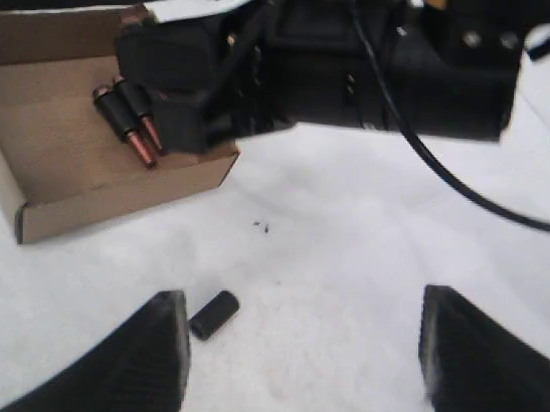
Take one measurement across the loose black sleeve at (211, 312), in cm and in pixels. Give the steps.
Actual span ~ 1.7 cm
Endpoints: (205, 305), (222, 324)
Span in pixels = sqrt((222 - 205)**2 + (324 - 305)**2) = 25 px
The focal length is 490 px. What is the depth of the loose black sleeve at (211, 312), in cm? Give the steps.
Distance = focal length * actual span / span in pixels = 490 * 1.7 / 25 = 33.3 cm
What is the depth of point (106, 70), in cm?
40.9
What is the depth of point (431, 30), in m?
0.212
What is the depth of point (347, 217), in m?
0.441
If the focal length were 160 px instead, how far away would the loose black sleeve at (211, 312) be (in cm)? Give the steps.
Distance = focal length * actual span / span in pixels = 160 * 1.7 / 25 = 10.9 cm
